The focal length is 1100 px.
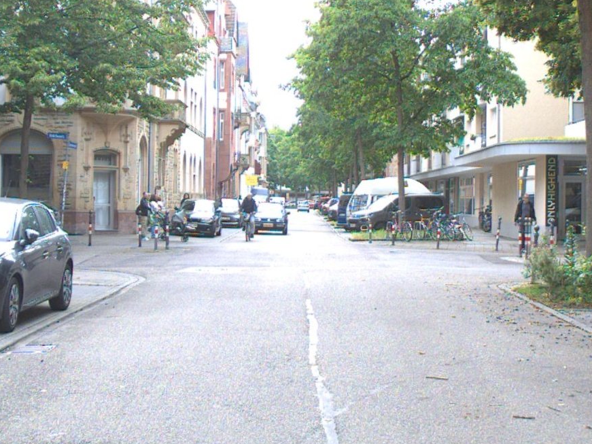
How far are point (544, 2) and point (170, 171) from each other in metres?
27.8

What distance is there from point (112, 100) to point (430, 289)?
766 inches

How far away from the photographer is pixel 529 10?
2987 cm

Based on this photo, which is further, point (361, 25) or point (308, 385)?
point (361, 25)

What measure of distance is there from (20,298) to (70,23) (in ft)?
62.3

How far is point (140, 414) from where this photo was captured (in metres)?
7.87

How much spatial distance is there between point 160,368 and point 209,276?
11.5m

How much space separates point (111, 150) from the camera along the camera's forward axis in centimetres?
4211

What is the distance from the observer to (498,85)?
1627 inches

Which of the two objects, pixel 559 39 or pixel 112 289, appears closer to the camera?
pixel 112 289

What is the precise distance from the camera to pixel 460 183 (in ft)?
225

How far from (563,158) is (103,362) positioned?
105 feet

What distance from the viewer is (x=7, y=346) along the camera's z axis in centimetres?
1154

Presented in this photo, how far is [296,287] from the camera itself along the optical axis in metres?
18.6

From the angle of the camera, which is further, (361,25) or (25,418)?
(361,25)

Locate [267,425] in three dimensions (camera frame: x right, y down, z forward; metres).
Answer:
(-0.20, 1.31, 7.46)

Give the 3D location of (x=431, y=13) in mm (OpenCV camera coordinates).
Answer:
(5290, -7765, 42690)

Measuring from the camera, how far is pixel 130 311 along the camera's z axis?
1498cm

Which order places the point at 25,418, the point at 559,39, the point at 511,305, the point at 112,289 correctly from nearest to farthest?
the point at 25,418 → the point at 511,305 → the point at 112,289 → the point at 559,39

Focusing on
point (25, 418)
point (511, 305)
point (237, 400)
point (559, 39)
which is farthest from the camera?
point (559, 39)

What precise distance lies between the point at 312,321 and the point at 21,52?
62.2 ft

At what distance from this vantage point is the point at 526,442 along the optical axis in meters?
6.90

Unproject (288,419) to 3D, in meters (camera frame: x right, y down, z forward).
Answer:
(-0.05, 1.30, 7.67)
